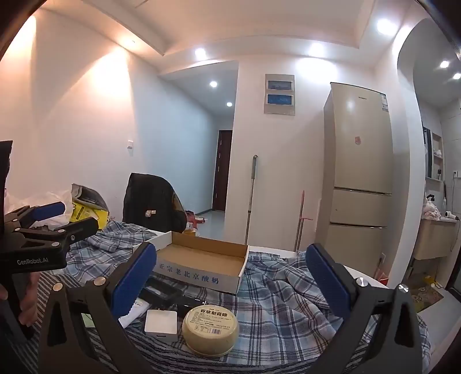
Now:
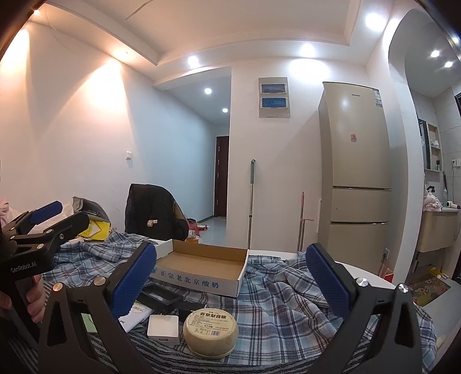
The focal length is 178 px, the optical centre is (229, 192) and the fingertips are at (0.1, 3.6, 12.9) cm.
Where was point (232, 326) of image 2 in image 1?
[233, 324]
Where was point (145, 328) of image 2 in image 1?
[142, 324]
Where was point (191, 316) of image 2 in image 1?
[191, 312]
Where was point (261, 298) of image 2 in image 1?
[260, 296]
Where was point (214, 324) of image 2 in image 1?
[215, 322]
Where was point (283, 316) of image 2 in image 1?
[283, 316]
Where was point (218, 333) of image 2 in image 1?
[219, 332]
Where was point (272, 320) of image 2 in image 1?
[271, 319]
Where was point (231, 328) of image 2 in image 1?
[232, 327]
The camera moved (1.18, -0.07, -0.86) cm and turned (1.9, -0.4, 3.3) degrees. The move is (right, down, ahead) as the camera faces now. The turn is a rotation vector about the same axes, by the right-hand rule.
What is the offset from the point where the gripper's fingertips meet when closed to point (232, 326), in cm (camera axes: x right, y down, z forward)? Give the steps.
Match in image 1: (233, 324)
Lens distortion: too large to triangulate
Depth by eye ≈ 17.7 cm
Right of the camera ≈ 0.3 cm
Down from the camera ≈ 16.9 cm
Offset = (right, down, depth) − fingertips = (0.3, 16.9, 17.7) − (0.1, 3.6, 12.9) = (0.2, 13.3, 4.8) cm
If I closed now, would that point be between the fingertips? no
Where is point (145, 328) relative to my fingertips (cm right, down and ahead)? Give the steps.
Match in image 1: (142, 324)
Lens distortion: too large to triangulate
Depth by eye ≈ 17.8 cm
Right of the camera ≈ -12.2 cm
Down from the camera ≈ 20.0 cm
Offset = (right, down, depth) − fingertips = (-12.2, 20.0, 17.8) − (0.1, 3.6, 12.9) = (-12.3, 16.4, 4.9) cm
If I closed now, would that point be between the fingertips? no
